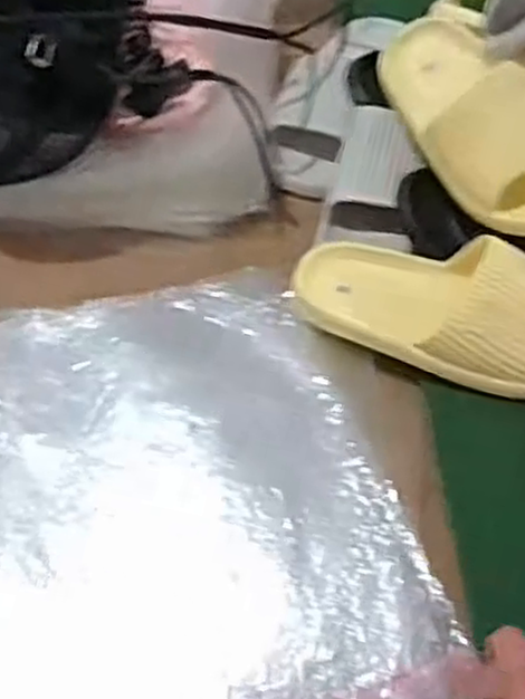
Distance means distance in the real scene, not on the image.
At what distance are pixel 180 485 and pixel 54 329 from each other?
0.195m

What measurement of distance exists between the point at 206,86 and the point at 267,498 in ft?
1.511

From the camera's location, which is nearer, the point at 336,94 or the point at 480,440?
the point at 480,440

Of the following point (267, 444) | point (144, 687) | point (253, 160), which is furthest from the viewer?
point (253, 160)

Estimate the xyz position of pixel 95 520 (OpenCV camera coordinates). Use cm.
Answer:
(-12.1, 12.5, 57.6)

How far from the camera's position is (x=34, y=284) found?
78.6cm

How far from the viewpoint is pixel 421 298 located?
0.686 meters

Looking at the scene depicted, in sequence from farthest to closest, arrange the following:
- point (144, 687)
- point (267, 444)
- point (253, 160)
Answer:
point (253, 160) > point (267, 444) > point (144, 687)

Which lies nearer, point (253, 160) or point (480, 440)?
point (480, 440)

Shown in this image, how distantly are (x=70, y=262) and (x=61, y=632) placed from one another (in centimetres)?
38.8

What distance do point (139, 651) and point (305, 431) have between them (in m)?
0.205

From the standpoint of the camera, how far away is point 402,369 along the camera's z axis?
67.7 cm

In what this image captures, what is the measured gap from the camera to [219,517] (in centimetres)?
57.7

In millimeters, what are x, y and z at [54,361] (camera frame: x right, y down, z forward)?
(-171, 12, 674)

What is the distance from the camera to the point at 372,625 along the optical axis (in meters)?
0.515

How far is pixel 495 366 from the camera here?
62.3 centimetres

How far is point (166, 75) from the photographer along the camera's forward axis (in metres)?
0.794

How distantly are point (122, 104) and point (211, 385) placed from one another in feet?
1.077

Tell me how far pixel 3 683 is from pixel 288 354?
0.327 metres

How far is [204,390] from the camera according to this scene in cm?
65.0

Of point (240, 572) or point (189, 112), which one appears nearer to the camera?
point (240, 572)

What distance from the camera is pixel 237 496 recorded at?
585mm

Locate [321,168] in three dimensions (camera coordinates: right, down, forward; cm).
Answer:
(5.9, -17.9, 85.4)
